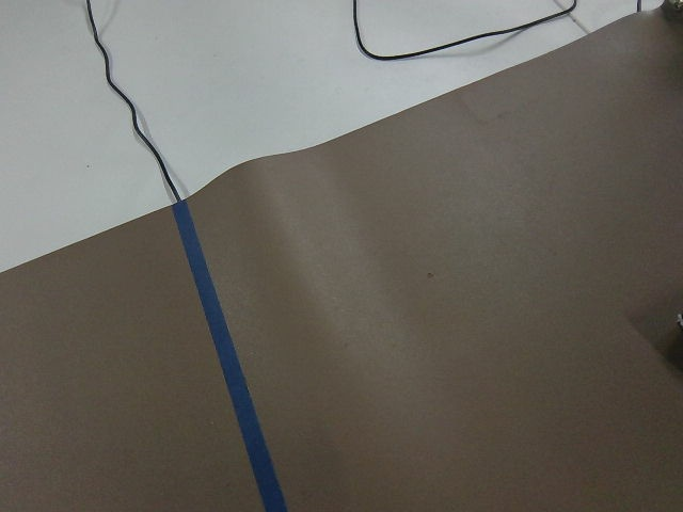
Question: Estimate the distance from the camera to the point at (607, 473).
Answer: 22.7 cm

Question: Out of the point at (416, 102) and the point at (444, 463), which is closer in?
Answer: the point at (444, 463)

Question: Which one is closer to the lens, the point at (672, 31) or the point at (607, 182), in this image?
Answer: the point at (607, 182)

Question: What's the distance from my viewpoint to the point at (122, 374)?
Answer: 27.4 cm

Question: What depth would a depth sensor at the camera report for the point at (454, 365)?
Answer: 25.6 cm

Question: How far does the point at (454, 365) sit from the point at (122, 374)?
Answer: 18.0 cm

